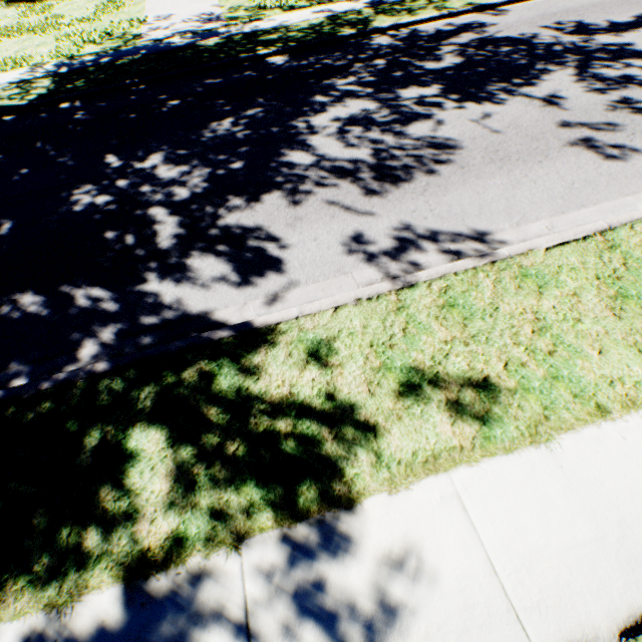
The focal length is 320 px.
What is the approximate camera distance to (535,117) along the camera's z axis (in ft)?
19.0

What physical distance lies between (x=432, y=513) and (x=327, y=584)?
3.08 feet

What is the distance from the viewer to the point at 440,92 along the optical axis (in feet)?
22.0

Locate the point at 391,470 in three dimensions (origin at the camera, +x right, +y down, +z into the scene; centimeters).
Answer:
(59, 126, 269)

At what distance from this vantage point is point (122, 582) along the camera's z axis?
2445 millimetres

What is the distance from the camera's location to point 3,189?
6.18 meters

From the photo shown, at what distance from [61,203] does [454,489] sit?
7.34 meters

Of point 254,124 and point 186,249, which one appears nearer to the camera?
point 186,249

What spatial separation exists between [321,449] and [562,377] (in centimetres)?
233

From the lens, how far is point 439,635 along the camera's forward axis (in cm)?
212

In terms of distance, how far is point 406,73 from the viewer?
739 centimetres

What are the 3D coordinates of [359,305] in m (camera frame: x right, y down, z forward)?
(0.44, -0.18, 3.69)

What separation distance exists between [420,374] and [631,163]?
4998 mm

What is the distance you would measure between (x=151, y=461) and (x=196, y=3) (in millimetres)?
18155

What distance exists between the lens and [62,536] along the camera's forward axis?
8.71 feet

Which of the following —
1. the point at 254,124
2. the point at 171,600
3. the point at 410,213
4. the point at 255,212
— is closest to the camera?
the point at 171,600

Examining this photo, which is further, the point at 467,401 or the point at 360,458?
the point at 467,401

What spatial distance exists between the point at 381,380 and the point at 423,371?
16.8 inches

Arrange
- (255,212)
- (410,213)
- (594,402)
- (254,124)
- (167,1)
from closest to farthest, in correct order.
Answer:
(594,402)
(410,213)
(255,212)
(254,124)
(167,1)

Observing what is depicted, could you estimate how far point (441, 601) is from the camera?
2.21 meters

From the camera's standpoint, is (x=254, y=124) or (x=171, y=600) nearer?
(x=171, y=600)

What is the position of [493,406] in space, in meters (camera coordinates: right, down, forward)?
(1.56, 0.78, 2.91)

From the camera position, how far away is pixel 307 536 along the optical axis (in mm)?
2498
